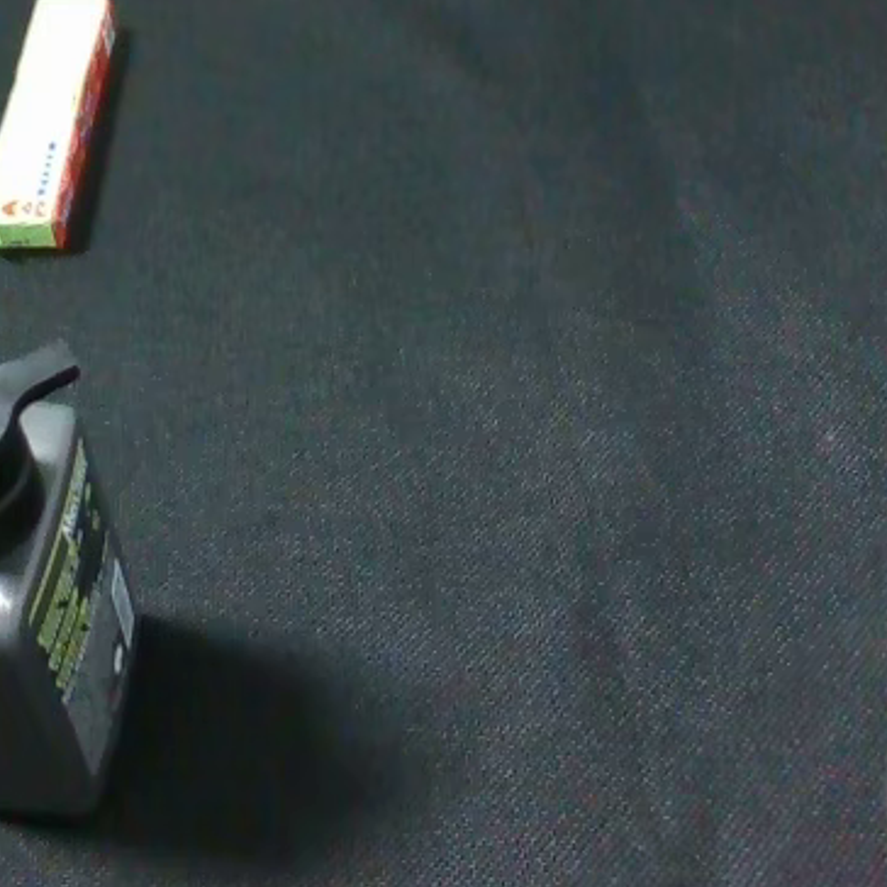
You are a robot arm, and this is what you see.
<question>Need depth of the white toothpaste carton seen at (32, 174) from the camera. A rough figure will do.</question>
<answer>Depth: 53 cm.</answer>
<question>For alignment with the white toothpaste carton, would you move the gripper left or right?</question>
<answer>Going by the photo, left.</answer>
